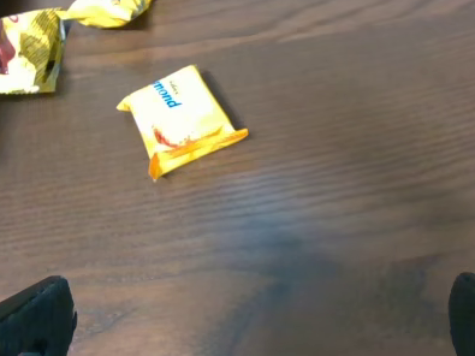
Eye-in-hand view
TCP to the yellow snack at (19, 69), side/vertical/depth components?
Left by 6.3 inches; up by 0.8 inches; forward by 7.5 inches.
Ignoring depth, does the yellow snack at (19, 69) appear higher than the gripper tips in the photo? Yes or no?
Yes.
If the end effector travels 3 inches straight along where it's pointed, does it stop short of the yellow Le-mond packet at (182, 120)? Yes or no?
Yes.
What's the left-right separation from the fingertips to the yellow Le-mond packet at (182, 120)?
Left by 1.7 inches.
